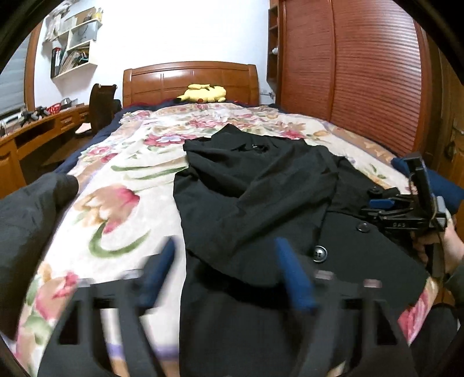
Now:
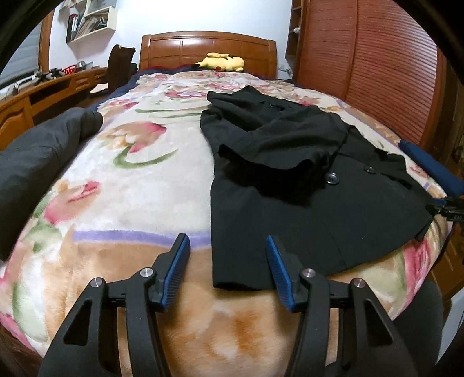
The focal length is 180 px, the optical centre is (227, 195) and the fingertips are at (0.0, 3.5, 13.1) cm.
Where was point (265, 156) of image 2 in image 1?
[240, 257]
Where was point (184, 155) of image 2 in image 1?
[156, 240]
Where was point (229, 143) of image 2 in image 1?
[197, 248]
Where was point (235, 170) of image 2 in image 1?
[207, 269]
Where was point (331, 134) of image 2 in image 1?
[319, 190]
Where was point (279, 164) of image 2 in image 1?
[255, 276]
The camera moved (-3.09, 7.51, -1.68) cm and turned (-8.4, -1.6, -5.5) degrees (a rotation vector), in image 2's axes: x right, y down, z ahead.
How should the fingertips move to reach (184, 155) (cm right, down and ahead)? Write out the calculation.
Same point in image 1: (156, 240)
Lens distortion: too large to triangulate
Estimated depth: about 24.7 cm
Right of the camera: about -6.1 cm
Down from the camera: about -5.6 cm
From the fingertips = (right, down, depth) - fingertips = (-6.1, -5.6, 24.7) - (0.0, 3.5, 13.1) = (-6.1, -9.1, 11.6) cm
Between the fingers? no
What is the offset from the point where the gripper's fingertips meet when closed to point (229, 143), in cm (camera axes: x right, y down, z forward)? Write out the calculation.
Same point in image 1: (197, 248)
Lens distortion: small
Without the rotation = (197, 248) rotated by (8.4, 1.6, 5.5) degrees = (199, 217)
Shift in y = 217 - 143 = 74 px
Pixels from centre = 217 - 195 = 22 px
Depth = (focal length * move down - pixels from centre * move ahead) / shift = (180 * 7.51 - 22 * (-1.68)) / 74 = (1351.8 - (-36.96)) / 74 = 1388.76 / 74 = 18.8 cm
Right of the camera: about 0.3 cm
Down from the camera: about -5.6 cm
From the fingertips = (right, down, depth) - fingertips = (0.3, -5.6, 18.8) - (0.0, 3.5, 13.1) = (0.3, -9.1, 5.7) cm
Between the fingers? no
